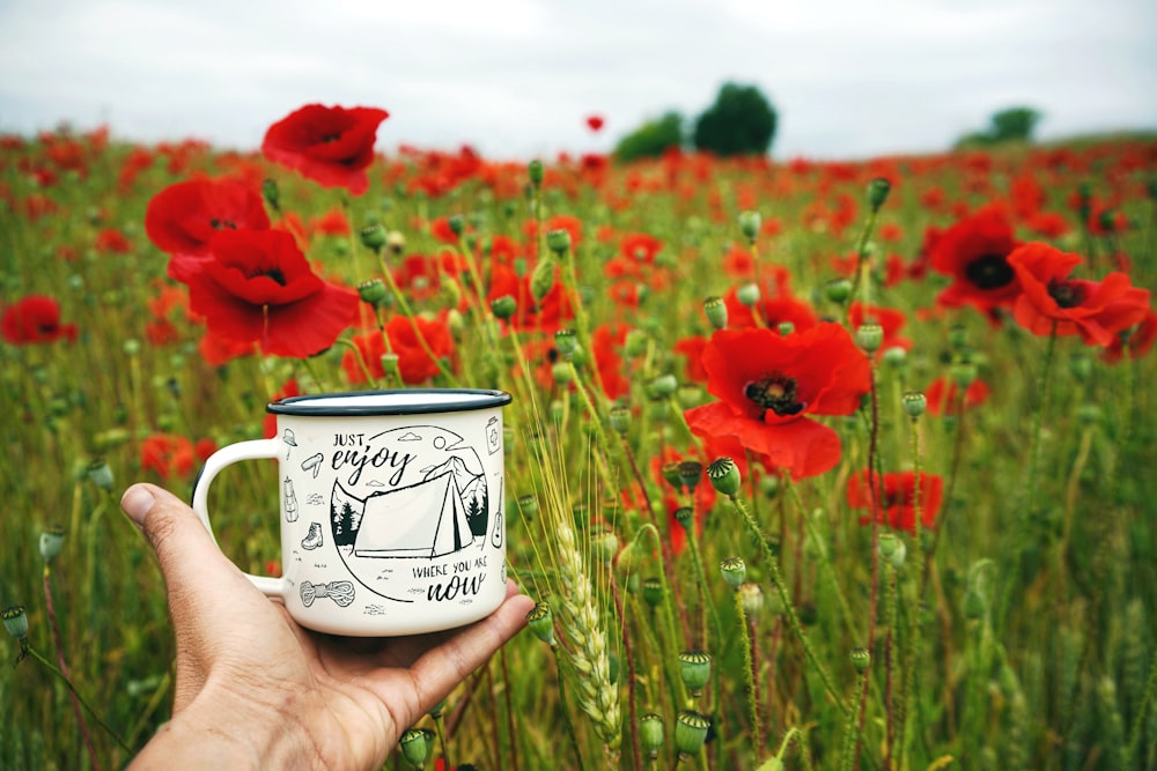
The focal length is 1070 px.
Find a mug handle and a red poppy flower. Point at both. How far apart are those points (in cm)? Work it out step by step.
Mug handle: pixel (212, 474), depth ≈ 41.8 cm
Red poppy flower: pixel (782, 392), depth ≈ 45.1 cm
Offset across the image ≈ 23.2 cm
Depth offset = 45.1 - 41.8 = 3.3 cm
Total distance = sqrt(offset across the image^2 + depth offset^2) = sqrt(23.2^2 + 3.3^2) = 23.4 cm
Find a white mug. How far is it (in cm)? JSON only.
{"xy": [383, 509], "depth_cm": 38.7}
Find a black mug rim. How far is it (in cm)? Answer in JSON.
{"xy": [390, 409], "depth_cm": 38.0}
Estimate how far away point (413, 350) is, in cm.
57.1
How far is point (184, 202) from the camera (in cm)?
55.0
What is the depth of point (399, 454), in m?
0.386
